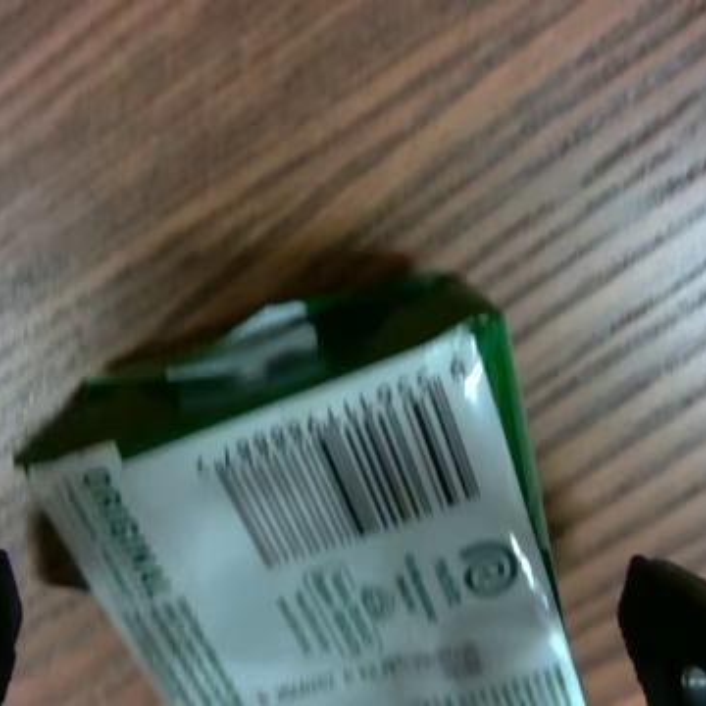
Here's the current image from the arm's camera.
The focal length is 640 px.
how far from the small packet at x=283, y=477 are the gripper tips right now ~35 millimeters
